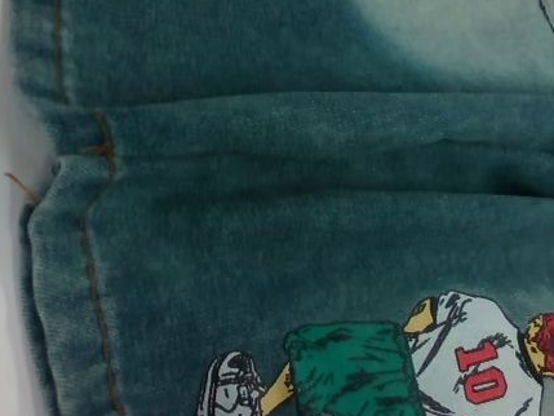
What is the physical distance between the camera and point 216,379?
0.220 meters

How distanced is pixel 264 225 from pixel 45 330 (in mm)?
74

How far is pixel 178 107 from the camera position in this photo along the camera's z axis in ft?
0.706

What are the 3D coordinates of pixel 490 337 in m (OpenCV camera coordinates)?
(0.077, 0.047, 0.290)

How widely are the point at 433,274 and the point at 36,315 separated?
0.469 feet

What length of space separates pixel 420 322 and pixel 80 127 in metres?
0.137

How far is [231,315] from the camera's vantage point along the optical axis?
22.8cm

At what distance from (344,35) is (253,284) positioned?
112 millimetres

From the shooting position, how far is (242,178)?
0.241 m

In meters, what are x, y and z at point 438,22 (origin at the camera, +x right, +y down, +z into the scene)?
(0.068, -0.078, 0.331)

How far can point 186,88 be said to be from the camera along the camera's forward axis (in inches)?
9.76

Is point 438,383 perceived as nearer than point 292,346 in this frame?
No

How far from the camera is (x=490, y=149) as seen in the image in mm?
294

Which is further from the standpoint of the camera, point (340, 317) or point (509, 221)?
point (509, 221)

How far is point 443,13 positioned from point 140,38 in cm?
14.9

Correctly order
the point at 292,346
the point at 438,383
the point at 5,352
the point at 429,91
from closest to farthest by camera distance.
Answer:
the point at 5,352
the point at 292,346
the point at 438,383
the point at 429,91

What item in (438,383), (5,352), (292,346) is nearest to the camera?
(5,352)

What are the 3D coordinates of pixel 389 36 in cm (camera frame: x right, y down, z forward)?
(4.5, -6.8, 31.1)

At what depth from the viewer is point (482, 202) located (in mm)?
282

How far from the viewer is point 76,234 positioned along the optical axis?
0.682 ft

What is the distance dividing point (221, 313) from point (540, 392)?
13.7cm

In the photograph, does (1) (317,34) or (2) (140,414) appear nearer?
(2) (140,414)

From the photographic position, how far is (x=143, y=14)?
247 millimetres
